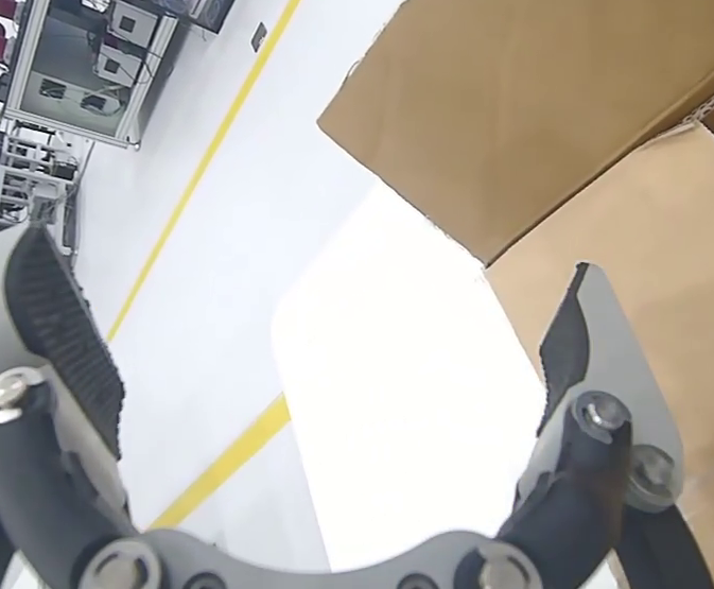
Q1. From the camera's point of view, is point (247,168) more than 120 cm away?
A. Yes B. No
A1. A.

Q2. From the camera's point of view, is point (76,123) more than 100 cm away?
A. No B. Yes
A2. B.

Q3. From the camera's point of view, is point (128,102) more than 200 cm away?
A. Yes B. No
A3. A.

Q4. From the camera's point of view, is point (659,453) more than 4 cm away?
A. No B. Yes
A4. B.

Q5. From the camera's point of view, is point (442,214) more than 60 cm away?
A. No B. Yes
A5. A.

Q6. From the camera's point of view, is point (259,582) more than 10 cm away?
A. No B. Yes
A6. A.

